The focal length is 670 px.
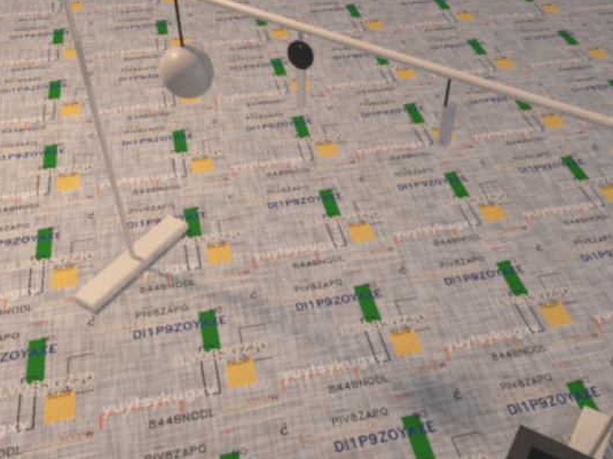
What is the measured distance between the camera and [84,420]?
0.641 meters

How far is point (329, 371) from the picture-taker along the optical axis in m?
0.682

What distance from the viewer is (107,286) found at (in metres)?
0.752

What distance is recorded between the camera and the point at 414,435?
0.627 meters

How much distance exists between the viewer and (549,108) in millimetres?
392

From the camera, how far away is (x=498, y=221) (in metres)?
0.850

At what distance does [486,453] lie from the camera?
0.612 meters

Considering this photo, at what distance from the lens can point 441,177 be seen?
91.5 cm

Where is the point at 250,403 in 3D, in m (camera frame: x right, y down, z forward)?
(-0.055, 0.171, 0.654)

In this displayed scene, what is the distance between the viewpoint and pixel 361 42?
1.447 ft
